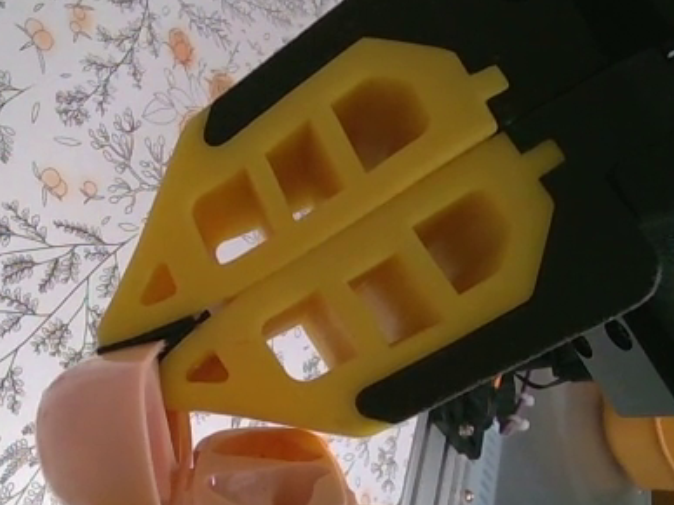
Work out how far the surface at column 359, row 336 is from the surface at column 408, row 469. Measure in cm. 41.0 cm
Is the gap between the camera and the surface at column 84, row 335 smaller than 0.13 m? nope
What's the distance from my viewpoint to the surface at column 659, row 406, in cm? 12.6 cm
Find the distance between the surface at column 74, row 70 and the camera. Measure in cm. 31.0 cm
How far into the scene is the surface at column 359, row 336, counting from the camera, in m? 0.087 m
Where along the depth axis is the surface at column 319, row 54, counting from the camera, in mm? 91 mm
